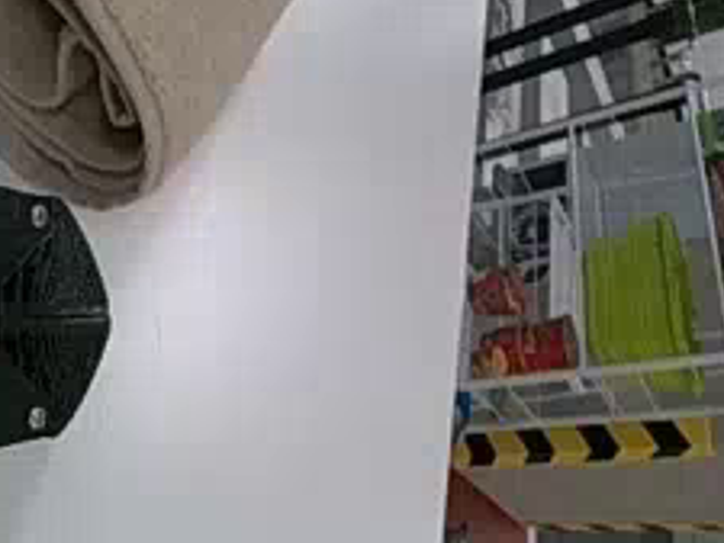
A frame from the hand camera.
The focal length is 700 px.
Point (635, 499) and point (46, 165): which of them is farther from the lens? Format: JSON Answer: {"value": "point (635, 499)"}
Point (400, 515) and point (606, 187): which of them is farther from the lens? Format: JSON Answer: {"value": "point (606, 187)"}
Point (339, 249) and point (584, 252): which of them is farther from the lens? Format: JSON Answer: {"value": "point (584, 252)"}
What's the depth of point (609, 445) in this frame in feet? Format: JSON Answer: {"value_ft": 6.9}
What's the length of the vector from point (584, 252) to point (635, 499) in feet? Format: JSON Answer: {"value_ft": 4.3}
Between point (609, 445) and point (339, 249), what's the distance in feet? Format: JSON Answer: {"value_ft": 6.4}
